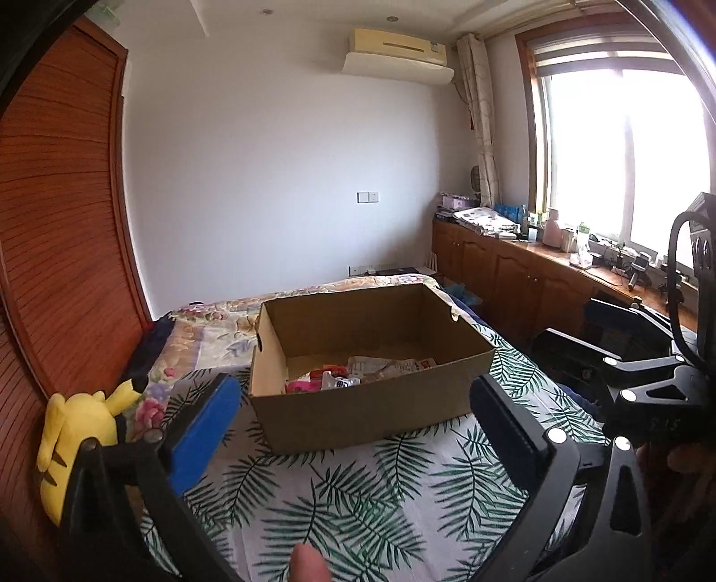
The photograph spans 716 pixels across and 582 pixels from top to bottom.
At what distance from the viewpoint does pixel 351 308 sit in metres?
0.502

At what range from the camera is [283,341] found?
494 mm

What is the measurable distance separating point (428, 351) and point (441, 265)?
6.205 feet

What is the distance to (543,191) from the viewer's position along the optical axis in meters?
1.538

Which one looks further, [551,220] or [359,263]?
[359,263]

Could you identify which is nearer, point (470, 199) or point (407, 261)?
point (470, 199)

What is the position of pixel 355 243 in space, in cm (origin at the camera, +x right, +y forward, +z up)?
(-0.5, 218.4, 43.2)

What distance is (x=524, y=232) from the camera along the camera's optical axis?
5.100ft

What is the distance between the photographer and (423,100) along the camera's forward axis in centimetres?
181.8

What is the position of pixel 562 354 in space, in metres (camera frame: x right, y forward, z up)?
(0.102, 0.105, -0.028)

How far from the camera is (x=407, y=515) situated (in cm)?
23.2

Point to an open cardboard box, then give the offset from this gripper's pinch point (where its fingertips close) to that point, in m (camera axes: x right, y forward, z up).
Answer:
(358,412), offset (0.003, 0.167, -0.097)

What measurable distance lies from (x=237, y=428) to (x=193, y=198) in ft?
6.253

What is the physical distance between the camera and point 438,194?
219.5 centimetres

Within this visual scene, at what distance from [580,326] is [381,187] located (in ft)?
5.588

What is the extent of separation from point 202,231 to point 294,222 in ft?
2.367

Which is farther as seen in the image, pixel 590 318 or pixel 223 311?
pixel 223 311

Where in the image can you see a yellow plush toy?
(76, 430)

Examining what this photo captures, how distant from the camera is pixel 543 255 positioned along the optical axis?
1232 mm
